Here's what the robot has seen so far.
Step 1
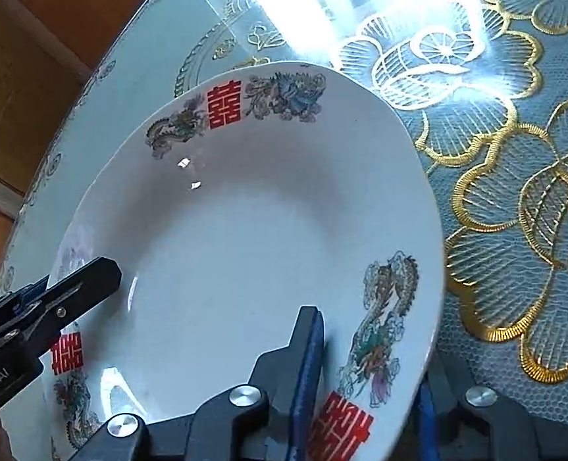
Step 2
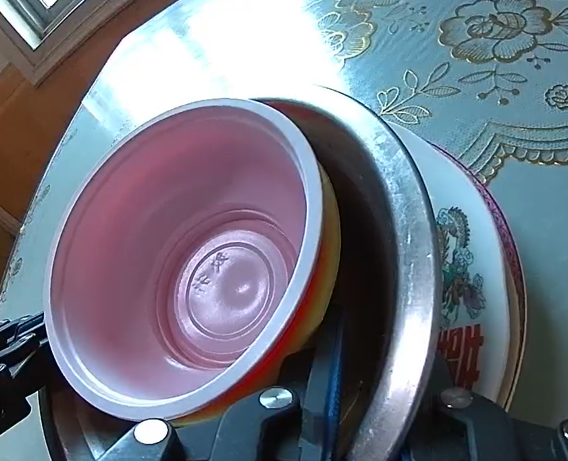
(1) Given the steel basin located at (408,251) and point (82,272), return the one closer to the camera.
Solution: The nearer one is the steel basin located at (408,251).
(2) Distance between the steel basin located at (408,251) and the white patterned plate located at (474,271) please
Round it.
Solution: Roughly 3 cm in a straight line.
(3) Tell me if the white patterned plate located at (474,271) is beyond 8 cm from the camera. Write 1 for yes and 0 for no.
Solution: 1
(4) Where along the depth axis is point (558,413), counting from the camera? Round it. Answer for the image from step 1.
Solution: That's 9 cm.
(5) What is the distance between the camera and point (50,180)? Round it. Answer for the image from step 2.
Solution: Somewhere near 54 cm.
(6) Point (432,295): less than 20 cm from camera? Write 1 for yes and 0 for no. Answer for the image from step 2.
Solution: 1
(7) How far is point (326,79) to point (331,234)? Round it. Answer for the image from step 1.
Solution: Close to 6 cm.
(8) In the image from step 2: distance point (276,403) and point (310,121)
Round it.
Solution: Estimated: 9 cm.
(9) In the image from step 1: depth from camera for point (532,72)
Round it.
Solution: It's about 14 cm away.
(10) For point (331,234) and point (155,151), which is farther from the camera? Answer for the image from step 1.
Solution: I think point (155,151).
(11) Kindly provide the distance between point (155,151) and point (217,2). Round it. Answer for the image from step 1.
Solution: About 22 cm apart.
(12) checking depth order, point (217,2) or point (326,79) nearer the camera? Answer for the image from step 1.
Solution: Point (326,79), it seems.
